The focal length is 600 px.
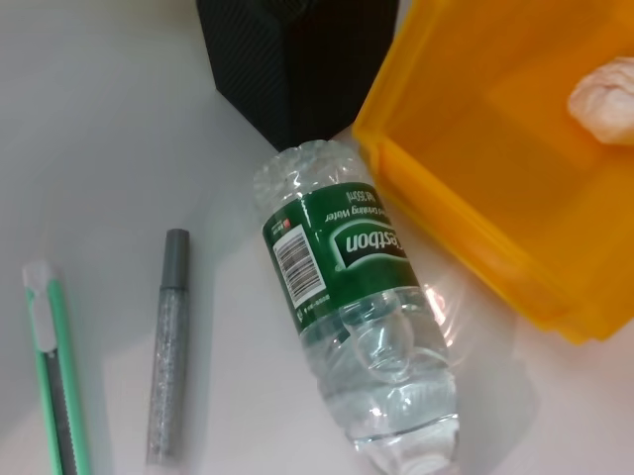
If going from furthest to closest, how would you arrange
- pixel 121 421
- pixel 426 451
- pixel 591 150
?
pixel 591 150 → pixel 121 421 → pixel 426 451

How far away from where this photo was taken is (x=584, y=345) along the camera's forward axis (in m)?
0.301

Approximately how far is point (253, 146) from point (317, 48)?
89mm

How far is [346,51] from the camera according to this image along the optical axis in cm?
29.0

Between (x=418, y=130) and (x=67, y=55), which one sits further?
(x=67, y=55)

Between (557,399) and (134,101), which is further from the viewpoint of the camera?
(134,101)

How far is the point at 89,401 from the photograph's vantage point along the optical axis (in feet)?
0.934

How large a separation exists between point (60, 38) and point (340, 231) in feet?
0.786

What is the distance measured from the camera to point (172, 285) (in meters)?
0.298

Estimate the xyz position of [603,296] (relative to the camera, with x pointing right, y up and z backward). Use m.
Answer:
(0.122, -0.025, -0.264)

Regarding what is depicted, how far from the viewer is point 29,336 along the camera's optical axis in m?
0.297

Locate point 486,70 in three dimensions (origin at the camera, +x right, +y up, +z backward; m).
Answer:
(0.087, 0.089, -0.321)

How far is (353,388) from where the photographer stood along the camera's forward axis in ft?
0.795

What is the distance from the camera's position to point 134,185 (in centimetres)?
33.3

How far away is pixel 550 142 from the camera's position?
0.342 metres

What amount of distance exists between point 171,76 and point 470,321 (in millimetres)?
225

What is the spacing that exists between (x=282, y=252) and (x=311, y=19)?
0.101 m

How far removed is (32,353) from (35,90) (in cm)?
16.1

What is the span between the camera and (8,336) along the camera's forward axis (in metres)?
0.296

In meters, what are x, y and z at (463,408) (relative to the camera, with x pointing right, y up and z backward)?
(0.066, -0.081, -0.287)

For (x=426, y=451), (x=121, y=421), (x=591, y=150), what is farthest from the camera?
(x=591, y=150)

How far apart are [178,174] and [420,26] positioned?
0.163 metres
